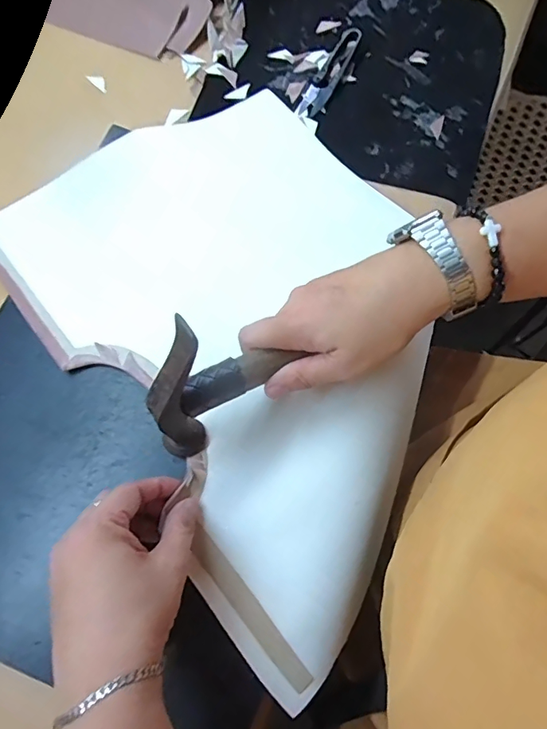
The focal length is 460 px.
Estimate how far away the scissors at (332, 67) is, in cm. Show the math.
Opposite edges: (359, 29), (302, 118)
True size across the line of sight: about 10.0 cm
Size in the image = sqrt((359 - 302)^2 + (118 - 29)^2) = 106 px
Depth = focal length * true size / size in the image = 460 * 10.0 / 106 = 43.4 cm
